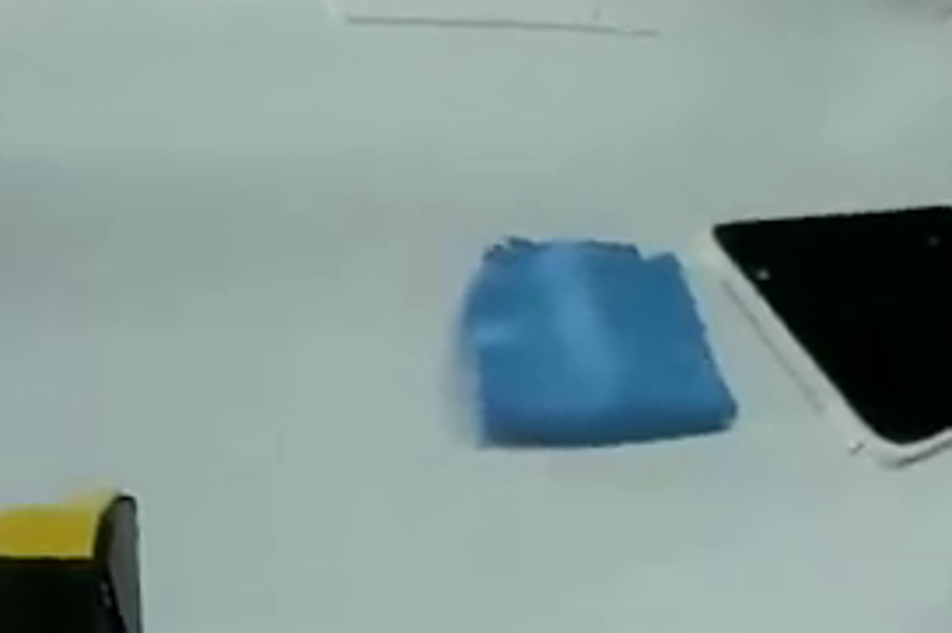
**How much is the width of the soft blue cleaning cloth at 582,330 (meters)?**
0.099 m

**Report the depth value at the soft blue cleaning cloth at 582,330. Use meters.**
0.288 m

